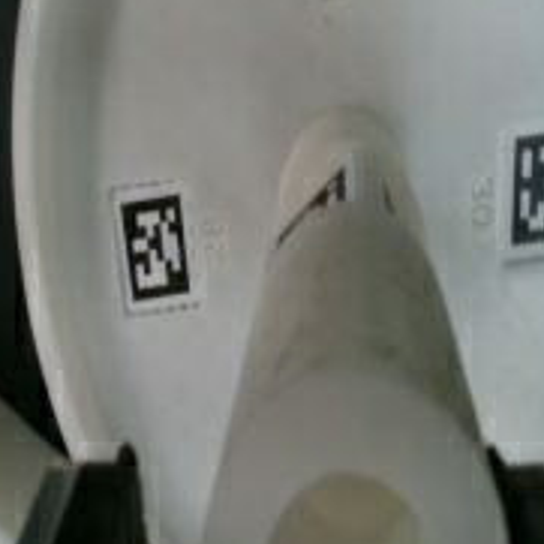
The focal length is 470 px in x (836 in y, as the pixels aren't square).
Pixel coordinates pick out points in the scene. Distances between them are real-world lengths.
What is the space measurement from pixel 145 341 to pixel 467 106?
0.12 metres

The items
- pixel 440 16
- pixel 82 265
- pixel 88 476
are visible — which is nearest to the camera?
pixel 88 476

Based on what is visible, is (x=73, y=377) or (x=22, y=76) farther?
(x=73, y=377)

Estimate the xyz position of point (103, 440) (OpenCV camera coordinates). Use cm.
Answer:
(-6.0, 3.4, 17.4)

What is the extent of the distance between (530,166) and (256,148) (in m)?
0.09

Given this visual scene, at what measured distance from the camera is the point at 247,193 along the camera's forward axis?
156mm

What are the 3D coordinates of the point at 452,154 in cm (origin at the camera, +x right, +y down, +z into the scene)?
(5.6, -2.1, 14.7)

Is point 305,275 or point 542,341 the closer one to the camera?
point 305,275

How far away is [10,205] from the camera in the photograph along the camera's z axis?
16.8cm

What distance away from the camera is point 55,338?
0.537 ft

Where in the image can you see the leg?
(335,335)

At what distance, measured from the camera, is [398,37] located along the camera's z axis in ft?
0.46

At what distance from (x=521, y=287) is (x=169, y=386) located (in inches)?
4.78

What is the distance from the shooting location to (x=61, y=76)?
0.488 ft

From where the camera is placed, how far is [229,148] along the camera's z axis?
0.15m

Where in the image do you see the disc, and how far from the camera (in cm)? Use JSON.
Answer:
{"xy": [214, 64], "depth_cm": 14.8}

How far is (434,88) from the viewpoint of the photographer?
0.14m

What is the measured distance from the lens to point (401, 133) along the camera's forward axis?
0.15m
